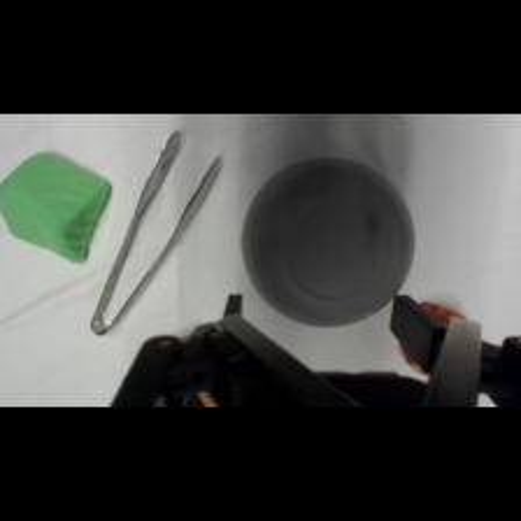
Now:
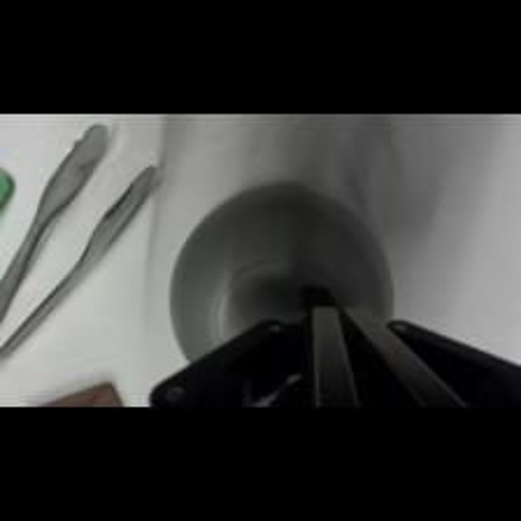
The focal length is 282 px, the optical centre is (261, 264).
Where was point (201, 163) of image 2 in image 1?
[252, 150]
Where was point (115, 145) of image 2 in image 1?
[185, 145]
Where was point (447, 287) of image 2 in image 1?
[456, 219]
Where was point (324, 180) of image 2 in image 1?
[349, 149]
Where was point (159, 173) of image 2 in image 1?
[222, 159]
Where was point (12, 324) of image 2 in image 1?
[120, 296]
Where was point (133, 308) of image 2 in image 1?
[212, 270]
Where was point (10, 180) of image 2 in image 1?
[108, 184]
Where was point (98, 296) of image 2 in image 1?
[184, 265]
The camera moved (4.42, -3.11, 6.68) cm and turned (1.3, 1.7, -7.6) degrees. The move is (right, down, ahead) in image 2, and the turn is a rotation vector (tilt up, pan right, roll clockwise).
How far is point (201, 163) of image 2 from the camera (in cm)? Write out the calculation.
Same point in image 1: (252, 150)
Lens distortion: small
Corrected for the turn = (252, 150) rotated by (-1.3, -1.7, 7.6) degrees = (258, 157)
Parallax in x = 258 - 201 = 57 px
Pixels from centre = 258 - 261 = -3 px
Depth = (focal length · move right - pixels from centre · move ahead) / parallax = (282 · 4.42 - (-3) · 6.68) / 57 = (1246.44 - (-20.04)) / 57 = 1266.48 / 57 = 22.2 cm
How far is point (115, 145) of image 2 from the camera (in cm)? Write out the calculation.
Same point in image 1: (185, 145)
Lens distortion: small
Corrected for the turn = (185, 145) rotated by (-1.3, -1.7, 7.6) degrees = (193, 142)
Parallax in x = 193 - 115 = 78 px
Pixels from centre = 193 - 261 = -68 px
Depth = (focal length · move right - pixels from centre · move ahead) / parallax = (282 · 4.42 - (-68) · 6.68) / 78 = (1246.44 - (-454.24)) / 78 = 1700.68 / 78 = 21.8 cm
